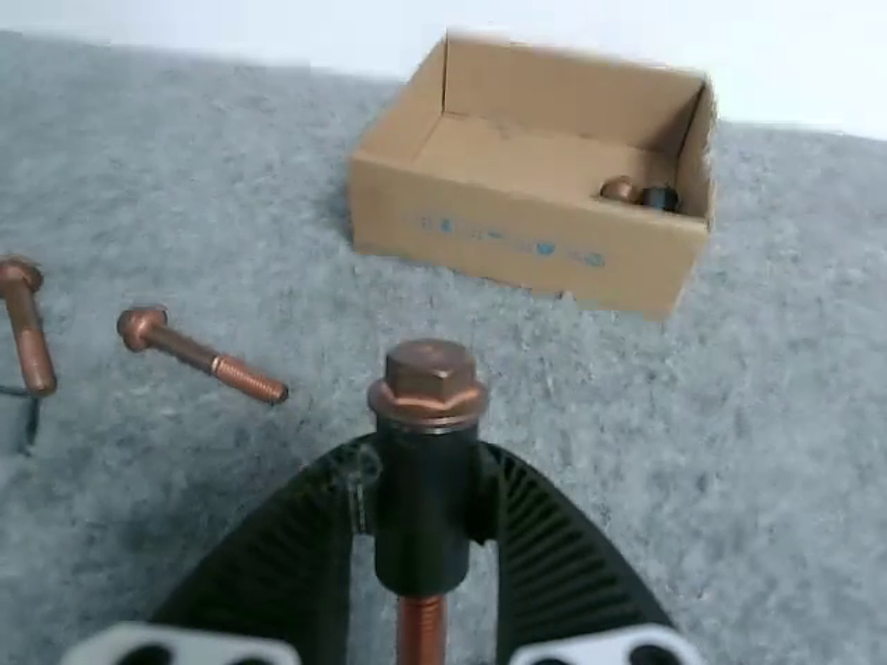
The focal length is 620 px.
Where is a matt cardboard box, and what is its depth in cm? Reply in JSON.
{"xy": [527, 243], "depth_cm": 27.2}
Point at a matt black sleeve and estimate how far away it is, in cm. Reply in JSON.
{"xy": [423, 520], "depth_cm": 11.2}
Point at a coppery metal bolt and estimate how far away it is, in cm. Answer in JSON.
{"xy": [427, 381], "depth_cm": 10.8}
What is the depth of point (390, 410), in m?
0.110
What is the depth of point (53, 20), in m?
0.471
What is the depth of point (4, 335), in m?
0.259
